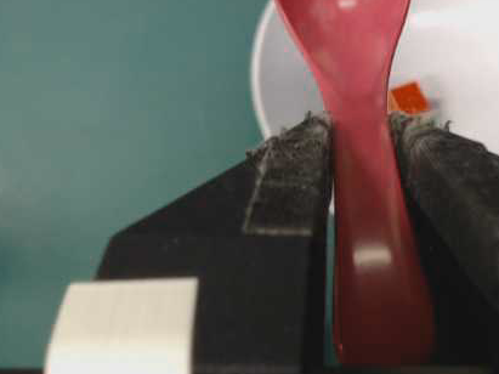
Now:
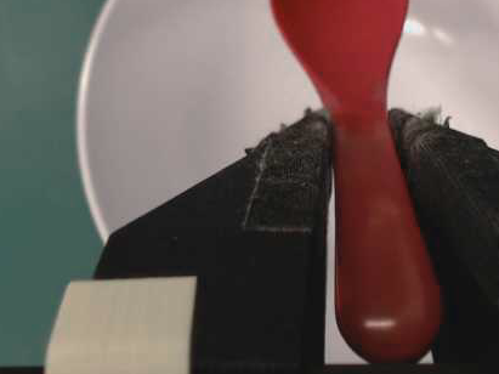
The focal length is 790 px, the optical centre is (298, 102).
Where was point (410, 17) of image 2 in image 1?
[492, 36]
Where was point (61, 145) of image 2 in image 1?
[202, 129]
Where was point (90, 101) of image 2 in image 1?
[262, 33]
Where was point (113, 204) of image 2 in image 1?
[269, 107]
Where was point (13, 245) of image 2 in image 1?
[150, 205]
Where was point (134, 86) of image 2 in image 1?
[288, 43]
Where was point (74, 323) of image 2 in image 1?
on the gripper
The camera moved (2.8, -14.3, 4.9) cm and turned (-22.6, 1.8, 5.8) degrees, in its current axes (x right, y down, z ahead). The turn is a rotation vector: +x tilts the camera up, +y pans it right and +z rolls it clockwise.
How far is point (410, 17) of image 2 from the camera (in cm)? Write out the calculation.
Match in image 1: (492, 36)
Lens distortion: small
With the camera's turn undone = (492, 36) rotated by (22.6, -1.8, -5.8) degrees = (463, -326)
Shift in y = -326 - 17 = -343 px
Pixels from centre = -326 - 102 = -428 px
Depth = (focal length * move down - pixels from centre * move ahead) / shift = (790 * (-14.3) - (-428) * 4.9) / (-343) = (-11297 - (-2097.2)) / (-343) = -9199.8 / (-343) = 26.8 cm
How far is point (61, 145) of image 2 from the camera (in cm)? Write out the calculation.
Match in image 1: (202, 129)
Lens distortion: small
With the camera's turn undone = (202, 129) rotated by (22.6, -1.8, -5.8) degrees = (156, -184)
Shift in y = -184 - 145 = -329 px
Pixels from centre = -184 - 102 = -286 px
Depth = (focal length * move down - pixels from centre * move ahead) / shift = (790 * (-14.3) - (-286) * 4.9) / (-329) = (-11297 - (-1401.4)) / (-329) = -9895.6 / (-329) = 30.1 cm
